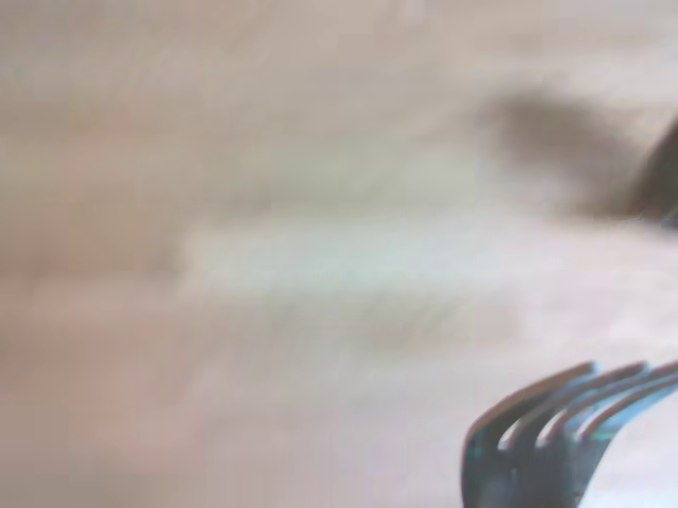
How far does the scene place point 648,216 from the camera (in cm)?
47.2
